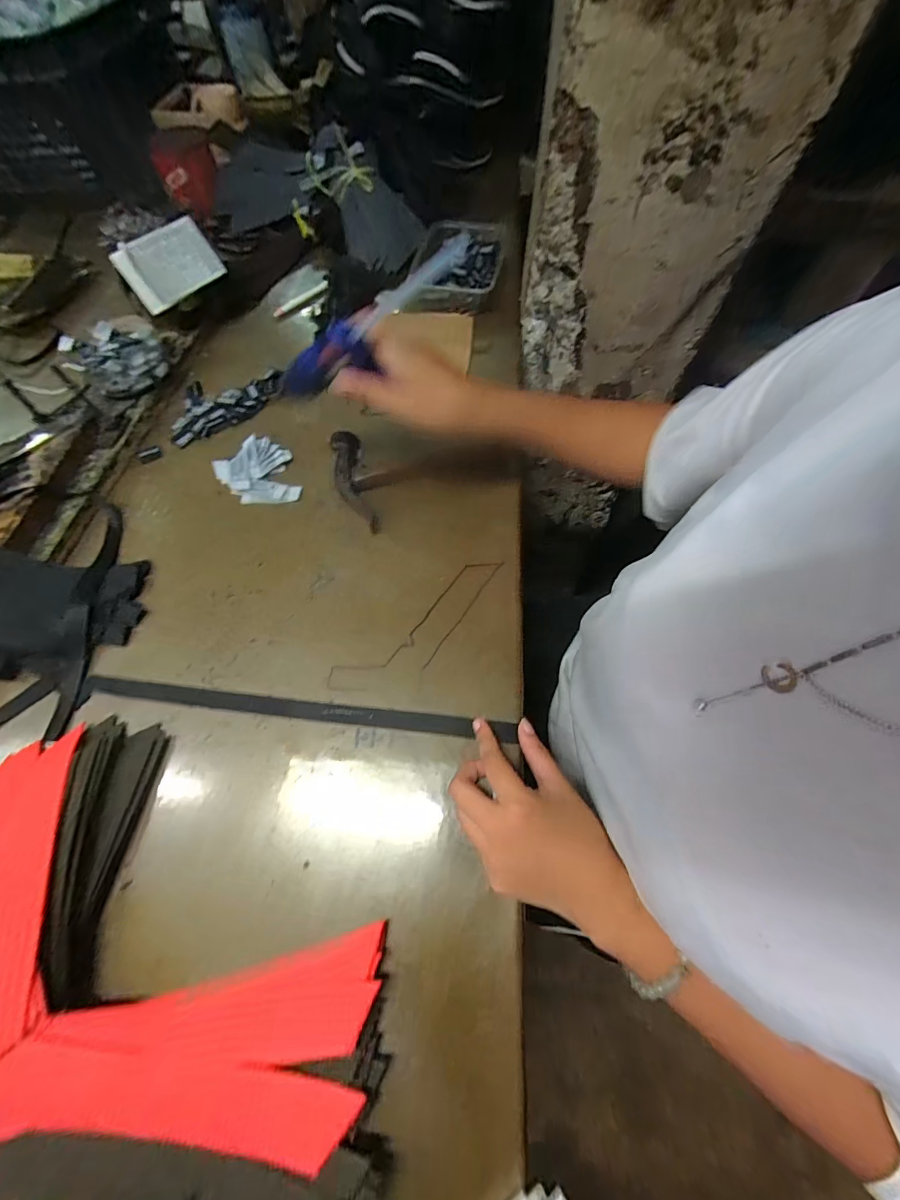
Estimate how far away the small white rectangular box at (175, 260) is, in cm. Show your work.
Edges: (129, 287), (206, 238)
Actual size ≈ 10.9 cm
Apparent size = √((206 − 129)² + (287 − 238)²) = 91 px
Focal length ≈ 430 px
Depth = focal length × actual size / apparent size = 430 × 10.9 / 91 = 51.5 cm
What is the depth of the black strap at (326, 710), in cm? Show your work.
Edges: (86, 685), (517, 732)
Actual size ≈ 36.7 cm
Apparent size = √((517 − 86)² + (732 − 685)²) = 434 px
Depth = focal length × actual size / apparent size = 430 × 36.7 / 434 = 36.4 cm
